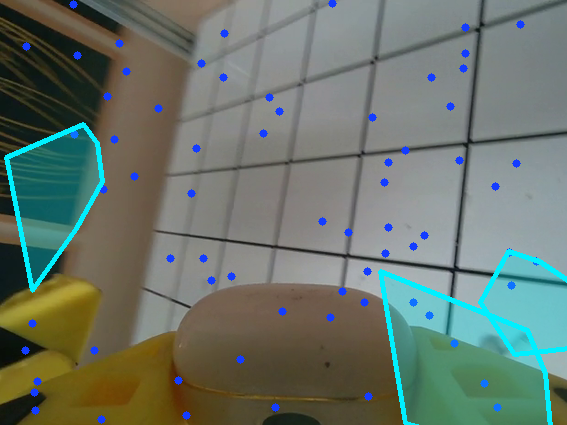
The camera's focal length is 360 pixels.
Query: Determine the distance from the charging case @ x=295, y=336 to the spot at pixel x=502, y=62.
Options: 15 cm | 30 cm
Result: 30 cm
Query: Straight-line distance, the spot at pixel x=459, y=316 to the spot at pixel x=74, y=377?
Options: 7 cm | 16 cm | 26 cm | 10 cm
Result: 26 cm
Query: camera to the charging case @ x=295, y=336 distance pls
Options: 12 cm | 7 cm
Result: 7 cm
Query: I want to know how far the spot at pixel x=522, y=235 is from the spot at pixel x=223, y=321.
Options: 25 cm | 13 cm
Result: 25 cm
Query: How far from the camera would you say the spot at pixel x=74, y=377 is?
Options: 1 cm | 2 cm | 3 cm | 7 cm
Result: 7 cm
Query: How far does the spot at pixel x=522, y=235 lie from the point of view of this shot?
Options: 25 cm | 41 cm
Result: 25 cm
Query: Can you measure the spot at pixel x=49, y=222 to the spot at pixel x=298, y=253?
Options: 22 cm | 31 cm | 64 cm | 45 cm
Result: 45 cm
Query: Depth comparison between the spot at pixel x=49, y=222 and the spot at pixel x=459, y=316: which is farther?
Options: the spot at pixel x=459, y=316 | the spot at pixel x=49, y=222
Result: the spot at pixel x=49, y=222
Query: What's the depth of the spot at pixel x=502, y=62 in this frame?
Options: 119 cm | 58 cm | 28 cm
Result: 28 cm
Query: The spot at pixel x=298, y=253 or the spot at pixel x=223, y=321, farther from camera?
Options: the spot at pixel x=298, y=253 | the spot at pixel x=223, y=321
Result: the spot at pixel x=298, y=253
